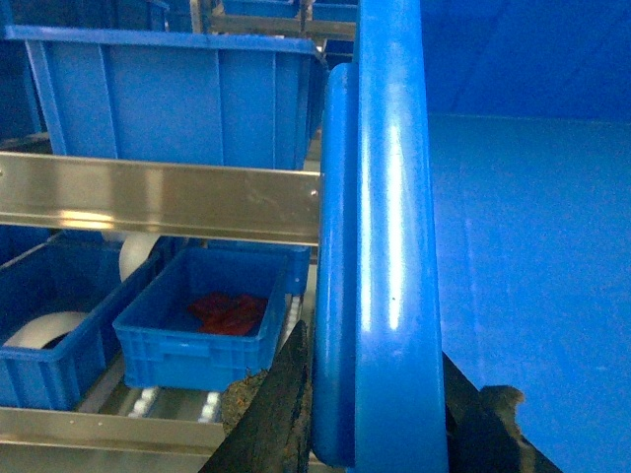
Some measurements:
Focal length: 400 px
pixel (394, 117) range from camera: 0.089 meters
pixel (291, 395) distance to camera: 0.076 meters
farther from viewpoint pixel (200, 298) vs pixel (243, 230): pixel (200, 298)
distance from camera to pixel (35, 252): 1.021 meters
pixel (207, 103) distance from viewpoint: 0.475 meters
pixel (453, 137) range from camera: 0.273 meters
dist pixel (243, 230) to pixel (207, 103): 0.157 meters
